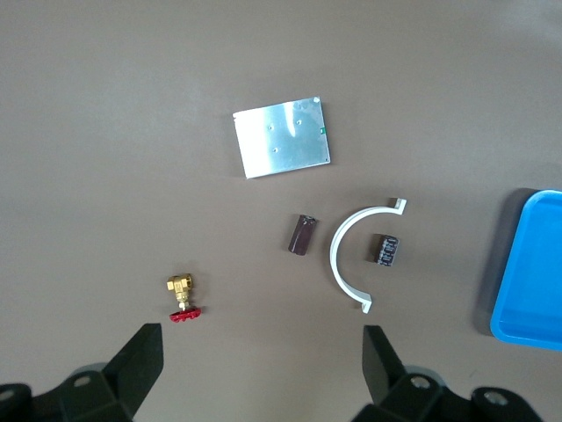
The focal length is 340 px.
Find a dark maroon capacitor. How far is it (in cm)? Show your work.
Position in the image: (307, 223)
Edge pixels: (295, 254), (309, 216)
Size in pixels = √((309 - 295)² + (254 - 216)²) = 40 px
True size ≈ 6.4 cm
Depth = focal length × true size / size in pixels = 340 × 6.4 / 40 = 54.4 cm
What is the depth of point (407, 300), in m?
0.592
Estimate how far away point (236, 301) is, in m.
0.595
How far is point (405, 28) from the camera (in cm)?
51.8
